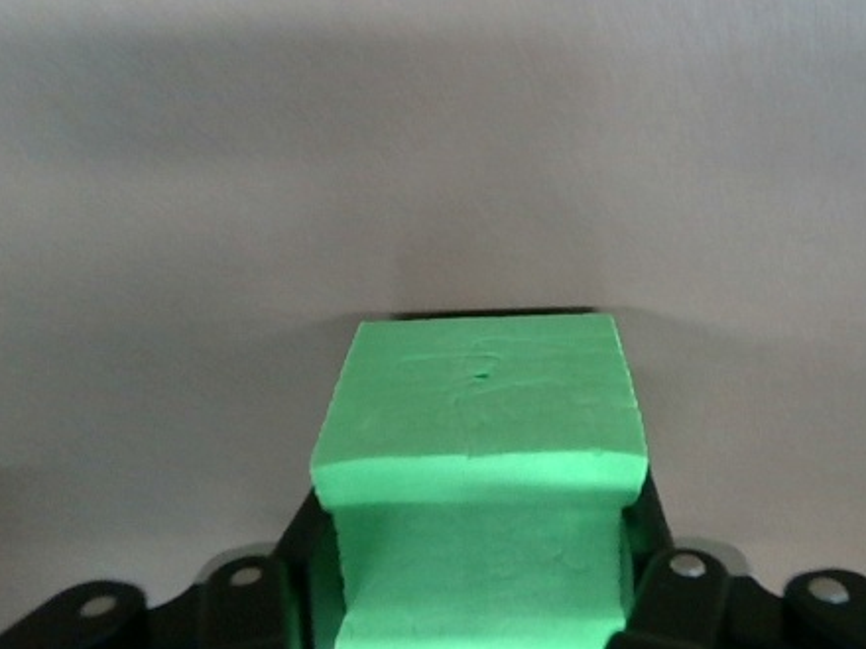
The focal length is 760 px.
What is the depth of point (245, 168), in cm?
18.3
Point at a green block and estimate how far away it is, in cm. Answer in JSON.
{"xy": [481, 463], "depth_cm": 13.3}
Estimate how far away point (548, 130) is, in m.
0.182
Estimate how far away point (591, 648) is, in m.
0.142
